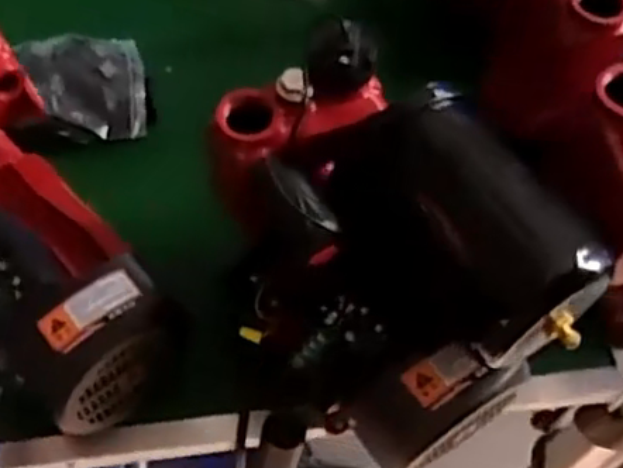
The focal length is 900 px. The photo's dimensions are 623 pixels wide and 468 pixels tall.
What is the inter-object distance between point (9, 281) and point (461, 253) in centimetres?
28.8

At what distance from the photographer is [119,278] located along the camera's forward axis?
1.925 ft

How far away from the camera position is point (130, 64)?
0.80m

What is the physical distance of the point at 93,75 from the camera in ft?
2.55

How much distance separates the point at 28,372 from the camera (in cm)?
60.3

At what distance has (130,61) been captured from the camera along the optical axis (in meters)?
0.81

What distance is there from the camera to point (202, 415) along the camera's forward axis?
66.8 centimetres

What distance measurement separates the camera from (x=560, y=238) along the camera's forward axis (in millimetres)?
516

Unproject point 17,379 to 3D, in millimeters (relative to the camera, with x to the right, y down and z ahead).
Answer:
(-203, 101, 603)

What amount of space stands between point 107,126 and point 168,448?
285 mm

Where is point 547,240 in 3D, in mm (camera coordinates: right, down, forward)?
(132, 4, 518)

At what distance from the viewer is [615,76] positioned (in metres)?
0.60

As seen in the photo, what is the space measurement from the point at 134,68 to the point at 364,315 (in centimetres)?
35.8

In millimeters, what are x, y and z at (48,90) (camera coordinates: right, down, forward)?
(-228, -124, 763)

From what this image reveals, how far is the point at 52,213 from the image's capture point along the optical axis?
0.61 m
